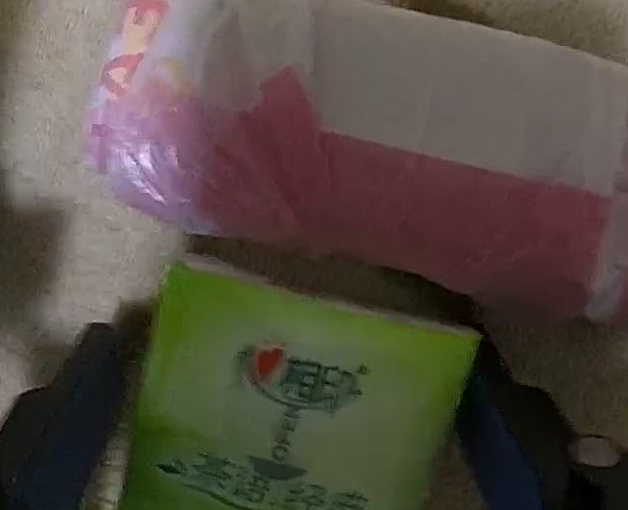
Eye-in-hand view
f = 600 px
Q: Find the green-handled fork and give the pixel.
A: This image doesn't seem to have a green-handled fork in it.
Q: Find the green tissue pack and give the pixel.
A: [280, 469]
